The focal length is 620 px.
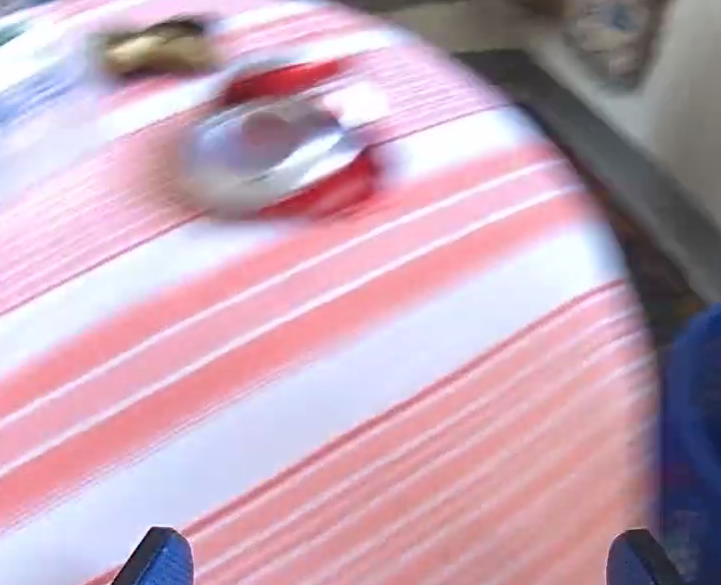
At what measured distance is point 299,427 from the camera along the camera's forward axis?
0.587ft

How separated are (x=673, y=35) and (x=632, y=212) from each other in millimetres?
305

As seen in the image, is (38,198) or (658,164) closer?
(38,198)

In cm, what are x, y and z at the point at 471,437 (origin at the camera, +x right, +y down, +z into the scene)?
(3.3, 4.2, 17.6)

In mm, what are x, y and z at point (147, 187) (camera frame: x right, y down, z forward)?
(-93, -48, 260)

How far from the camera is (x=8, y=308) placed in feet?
0.70

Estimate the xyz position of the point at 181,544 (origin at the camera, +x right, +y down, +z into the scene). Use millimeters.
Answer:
(-35, 47, 108)

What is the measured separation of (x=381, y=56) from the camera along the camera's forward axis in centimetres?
34.4

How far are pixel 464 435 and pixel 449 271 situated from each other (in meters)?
0.07

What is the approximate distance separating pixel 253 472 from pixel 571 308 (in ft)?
0.40

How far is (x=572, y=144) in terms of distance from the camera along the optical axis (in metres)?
1.06

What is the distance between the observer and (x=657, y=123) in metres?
0.85

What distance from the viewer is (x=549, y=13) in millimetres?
943

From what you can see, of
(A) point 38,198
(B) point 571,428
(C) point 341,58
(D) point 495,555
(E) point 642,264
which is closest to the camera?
(D) point 495,555

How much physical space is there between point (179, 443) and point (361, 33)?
11.36 inches

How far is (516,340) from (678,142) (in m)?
0.78

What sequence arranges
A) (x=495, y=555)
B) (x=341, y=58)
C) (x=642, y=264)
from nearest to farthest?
(x=495, y=555) → (x=341, y=58) → (x=642, y=264)

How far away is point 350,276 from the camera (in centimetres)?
22.1

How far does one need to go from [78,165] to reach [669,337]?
753 millimetres

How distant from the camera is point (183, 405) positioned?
0.604 feet

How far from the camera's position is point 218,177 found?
0.23 meters

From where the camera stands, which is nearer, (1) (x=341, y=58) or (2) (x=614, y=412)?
(2) (x=614, y=412)

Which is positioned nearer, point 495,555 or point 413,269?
point 495,555
